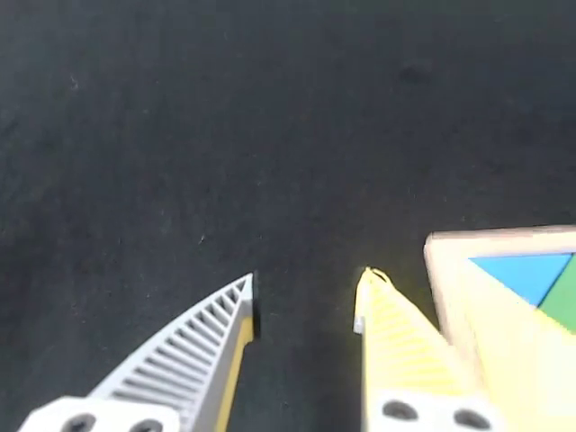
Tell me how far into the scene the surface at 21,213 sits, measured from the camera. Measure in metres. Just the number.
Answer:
0.208
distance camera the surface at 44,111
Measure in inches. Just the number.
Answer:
9.4
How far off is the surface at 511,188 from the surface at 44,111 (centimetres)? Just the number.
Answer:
25.5
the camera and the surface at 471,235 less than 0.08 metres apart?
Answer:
no
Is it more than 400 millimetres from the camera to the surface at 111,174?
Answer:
no
